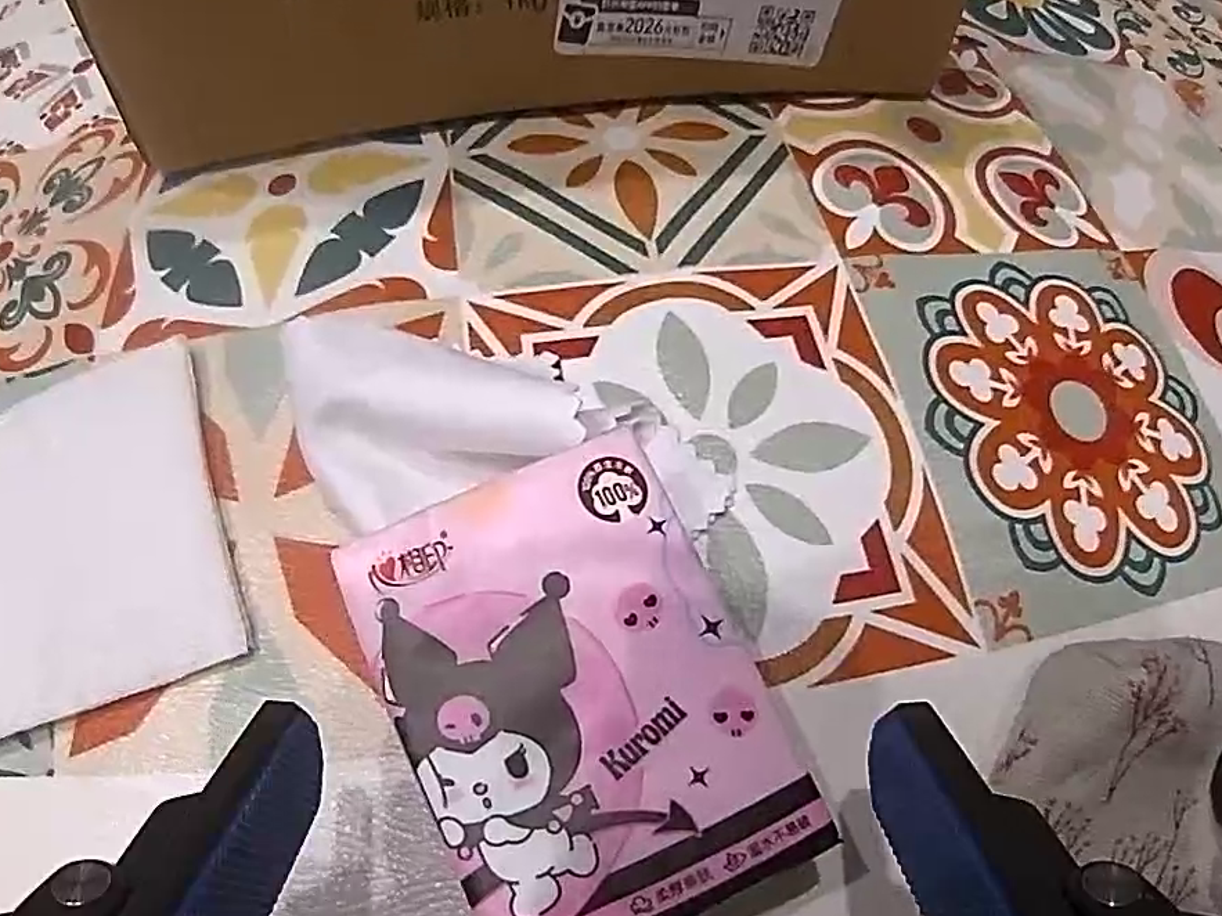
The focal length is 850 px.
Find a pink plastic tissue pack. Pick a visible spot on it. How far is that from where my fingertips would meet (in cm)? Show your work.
Where the fingertips would meet: at (594, 712), depth ≈ 13.1 cm
Pink plastic tissue pack: at (586, 727), depth ≈ 11.2 cm
Forward = object depth - fingertip depth = 11.2 - 13.1 = -1.9 cm
Right of the fingertips ≈ -0.1 cm
Down from the fingertips ≈ -0.3 cm
Total distance = √(forward² + right² + down²) = √((-1.9)² + (-0.1)² + (-0.3)²) = 1.9 cm
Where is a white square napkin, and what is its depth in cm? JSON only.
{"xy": [74, 547], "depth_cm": 15.1}
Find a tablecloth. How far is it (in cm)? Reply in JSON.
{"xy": [1063, 408], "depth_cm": 17.4}
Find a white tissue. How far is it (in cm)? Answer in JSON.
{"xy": [413, 422], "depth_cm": 15.3}
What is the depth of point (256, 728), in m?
0.103
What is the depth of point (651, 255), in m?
0.191
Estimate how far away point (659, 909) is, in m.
0.104
